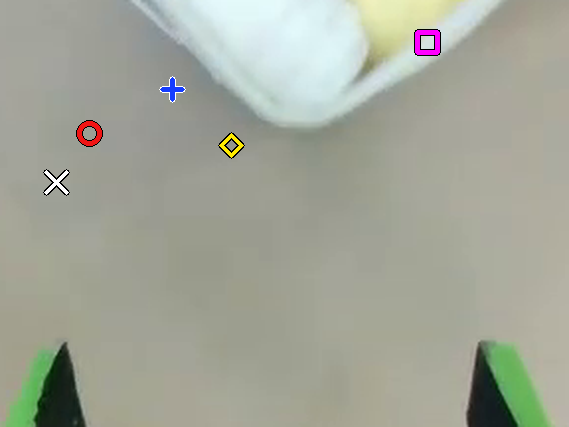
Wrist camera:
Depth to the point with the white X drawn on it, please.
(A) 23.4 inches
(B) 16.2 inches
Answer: (B)
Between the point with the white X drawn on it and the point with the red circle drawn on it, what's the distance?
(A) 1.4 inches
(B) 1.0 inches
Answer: (A)
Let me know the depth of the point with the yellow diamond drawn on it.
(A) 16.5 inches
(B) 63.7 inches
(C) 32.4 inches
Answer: (A)
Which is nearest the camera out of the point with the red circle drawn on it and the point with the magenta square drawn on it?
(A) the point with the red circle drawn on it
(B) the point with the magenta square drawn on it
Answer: (B)
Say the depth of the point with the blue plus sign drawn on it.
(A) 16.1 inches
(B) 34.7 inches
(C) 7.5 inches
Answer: (A)
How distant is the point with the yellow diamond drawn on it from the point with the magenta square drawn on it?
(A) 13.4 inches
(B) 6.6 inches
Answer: (B)
